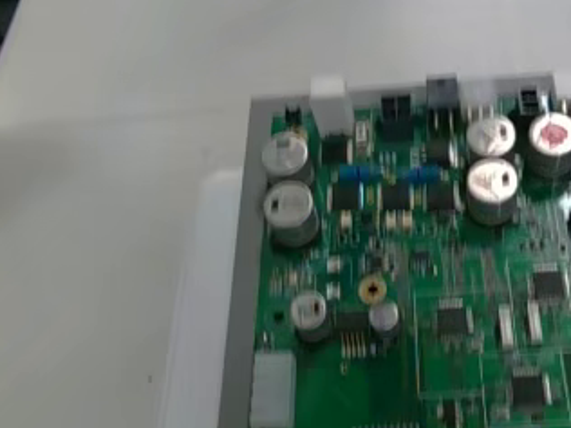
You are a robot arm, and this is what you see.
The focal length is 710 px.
If a marble started at the round capacitor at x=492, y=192 and rolled straight toward the left edge of the photo, would it cross the photo's centre line? Answer: yes
If air were blown at the round capacitor from the outside inward toward the photo's middle, which way would the round capacitor be pushed, right or left? Answer: left
